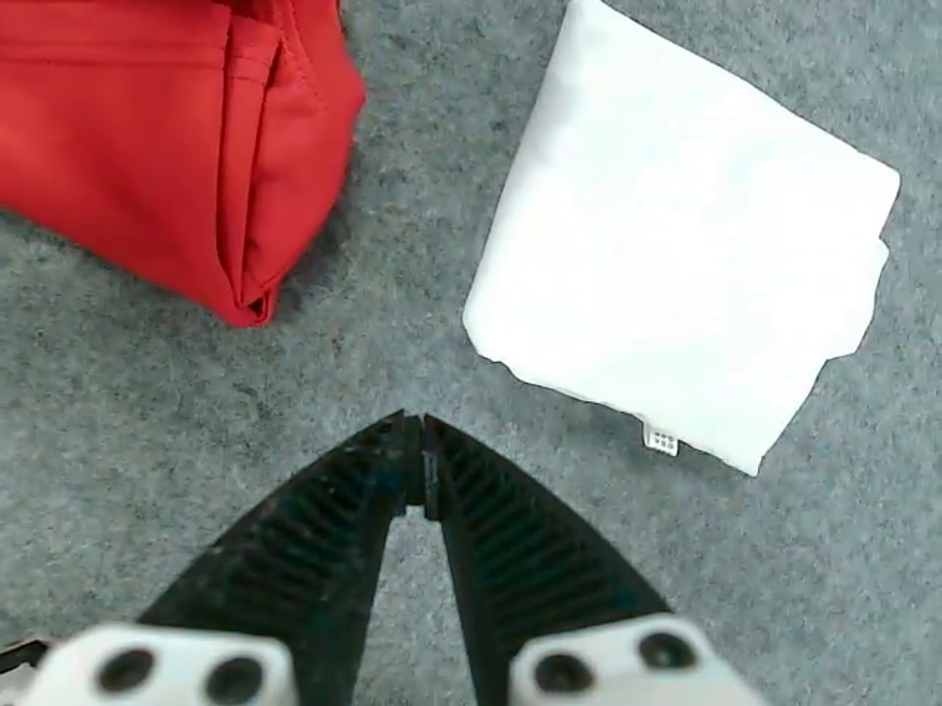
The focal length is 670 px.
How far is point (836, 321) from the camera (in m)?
0.277
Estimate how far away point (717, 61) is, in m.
0.281
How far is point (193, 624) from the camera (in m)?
0.079
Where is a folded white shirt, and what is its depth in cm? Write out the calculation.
Position in the image: (685, 258)
Edges: (616, 410), (751, 85)
Span in the image = sqrt((751 - 616)^2 + (410 - 85)^2) = 352 px
True span: about 13.7 cm
Distance from the camera = focal length * true span / span in the image = 670 * 13.7 / 352 = 26.1 cm
